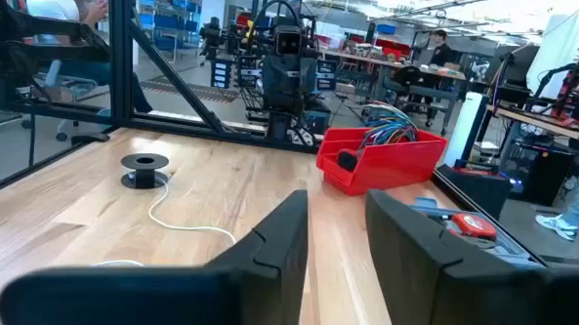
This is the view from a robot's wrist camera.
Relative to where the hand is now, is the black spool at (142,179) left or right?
Pretty sure it's left.

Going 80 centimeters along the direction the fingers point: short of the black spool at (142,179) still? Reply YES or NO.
NO

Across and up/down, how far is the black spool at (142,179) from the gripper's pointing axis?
Go 25.1 centimeters left and 14.4 centimeters down.

